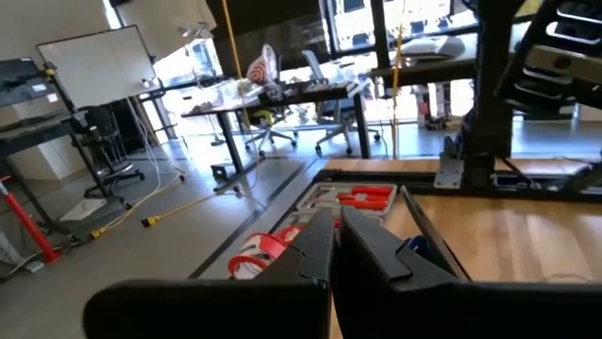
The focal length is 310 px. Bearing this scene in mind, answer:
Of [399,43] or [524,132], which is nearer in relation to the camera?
[399,43]

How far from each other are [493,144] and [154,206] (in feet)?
10.956

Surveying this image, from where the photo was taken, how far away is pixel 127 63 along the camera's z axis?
423.7 centimetres

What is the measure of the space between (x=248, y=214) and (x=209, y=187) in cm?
94.2

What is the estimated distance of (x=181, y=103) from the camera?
3.047 meters

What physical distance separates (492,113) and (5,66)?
3870 millimetres

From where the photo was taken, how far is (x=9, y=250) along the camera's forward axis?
105.84 inches

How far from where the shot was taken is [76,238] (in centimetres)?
282.3

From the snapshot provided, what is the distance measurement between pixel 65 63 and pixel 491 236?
14.993ft

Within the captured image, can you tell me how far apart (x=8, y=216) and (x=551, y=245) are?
14.185 ft

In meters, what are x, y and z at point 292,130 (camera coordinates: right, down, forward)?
(-0.100, -0.485, 3.855)

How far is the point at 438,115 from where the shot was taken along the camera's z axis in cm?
342.0

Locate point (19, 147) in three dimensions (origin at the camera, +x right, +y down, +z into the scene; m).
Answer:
(-2.535, -0.195, 2.740)

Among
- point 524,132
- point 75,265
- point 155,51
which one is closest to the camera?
point 75,265

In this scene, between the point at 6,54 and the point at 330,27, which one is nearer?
the point at 330,27

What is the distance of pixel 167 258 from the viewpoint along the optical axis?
2.284m

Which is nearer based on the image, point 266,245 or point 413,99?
point 266,245

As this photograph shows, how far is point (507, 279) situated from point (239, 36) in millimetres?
4064

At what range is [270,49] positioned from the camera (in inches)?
138.89

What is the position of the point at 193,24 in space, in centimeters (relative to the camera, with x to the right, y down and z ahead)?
(-149.3, -202.5, 425.9)

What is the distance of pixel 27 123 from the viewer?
2945 millimetres

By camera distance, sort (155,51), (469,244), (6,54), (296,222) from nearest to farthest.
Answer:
(469,244) < (296,222) < (6,54) < (155,51)

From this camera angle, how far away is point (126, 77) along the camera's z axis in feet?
13.817
